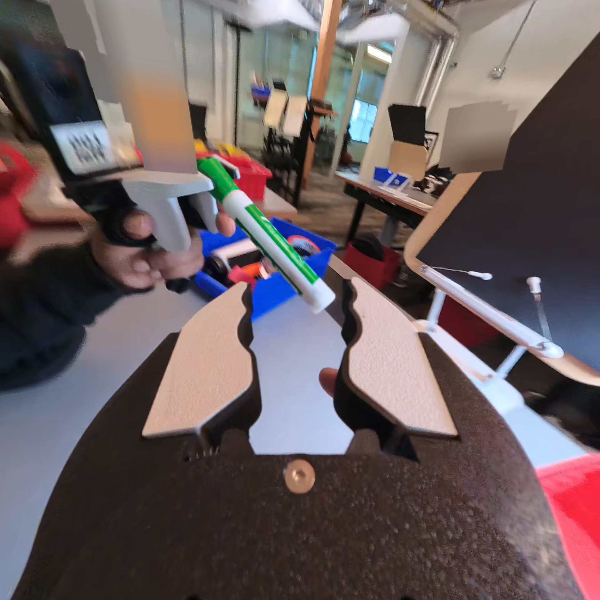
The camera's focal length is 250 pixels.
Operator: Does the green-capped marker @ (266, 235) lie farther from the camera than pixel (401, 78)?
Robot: No.
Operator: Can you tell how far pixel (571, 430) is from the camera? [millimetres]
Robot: 1337
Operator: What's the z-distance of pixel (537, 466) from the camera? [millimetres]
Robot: 353
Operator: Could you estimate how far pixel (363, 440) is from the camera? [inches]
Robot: 2.3
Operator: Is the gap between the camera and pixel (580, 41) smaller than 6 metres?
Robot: Yes.
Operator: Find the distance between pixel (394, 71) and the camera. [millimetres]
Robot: 4143
